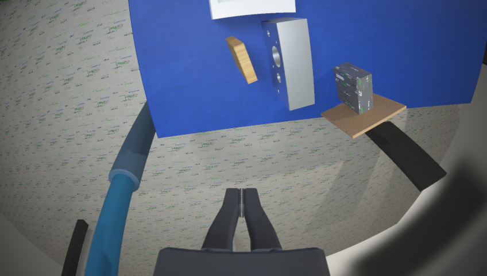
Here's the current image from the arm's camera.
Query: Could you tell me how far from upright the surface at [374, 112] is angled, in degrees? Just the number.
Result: 12
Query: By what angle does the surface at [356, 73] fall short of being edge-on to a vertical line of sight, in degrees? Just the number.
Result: 0
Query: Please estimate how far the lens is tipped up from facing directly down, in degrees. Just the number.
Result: 36
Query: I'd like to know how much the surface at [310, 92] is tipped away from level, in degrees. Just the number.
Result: 0
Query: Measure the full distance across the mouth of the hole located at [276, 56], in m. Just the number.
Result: 0.037
